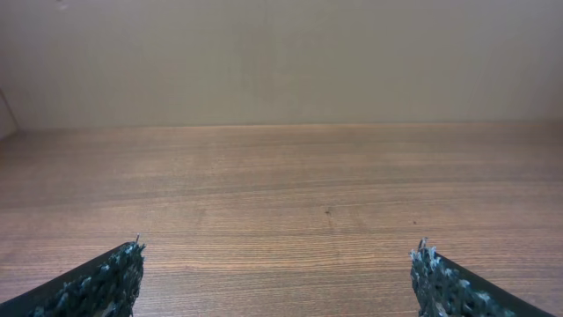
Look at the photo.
how far between the point at column 203, row 76 and the point at column 267, row 223
Answer in mm. Return JSON.
Answer:
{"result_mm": 358}
Between the point at column 530, row 150 and the point at column 463, row 84, what's the distance? Answer in mm. Return JSON.
Answer:
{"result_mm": 179}
Report the point-to-point distance between the point at column 292, row 211 and the point at column 497, row 161. Answer in mm. Return JSON.
Answer:
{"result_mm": 378}
Camera-to-point at column 262, row 169 range? Answer in mm. Return JSON.
Answer:
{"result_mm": 467}
what is the distance from camera to the point at column 530, row 150 minus the distance to the point at column 267, row 223
Answer in mm. Return JSON.
Answer:
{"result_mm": 165}
